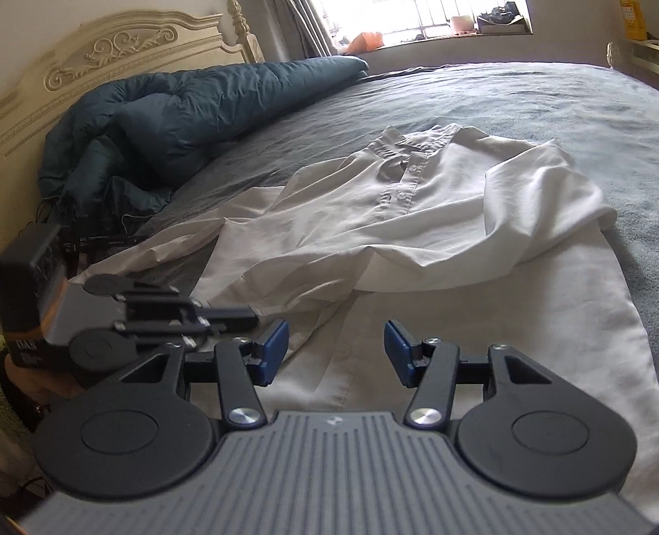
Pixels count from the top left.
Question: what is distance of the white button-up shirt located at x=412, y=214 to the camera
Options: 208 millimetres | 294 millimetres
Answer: 294 millimetres

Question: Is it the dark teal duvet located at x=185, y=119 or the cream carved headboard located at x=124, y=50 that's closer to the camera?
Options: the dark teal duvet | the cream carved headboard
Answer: the dark teal duvet

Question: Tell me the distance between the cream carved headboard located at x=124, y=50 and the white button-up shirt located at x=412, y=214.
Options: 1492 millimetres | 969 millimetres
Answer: 1492 millimetres

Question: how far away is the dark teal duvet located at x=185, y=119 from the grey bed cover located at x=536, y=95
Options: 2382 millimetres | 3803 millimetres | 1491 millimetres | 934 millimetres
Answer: 934 millimetres

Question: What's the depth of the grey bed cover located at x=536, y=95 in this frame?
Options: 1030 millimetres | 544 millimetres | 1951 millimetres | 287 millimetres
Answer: 544 millimetres

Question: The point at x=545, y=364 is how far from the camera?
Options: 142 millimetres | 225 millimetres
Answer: 142 millimetres

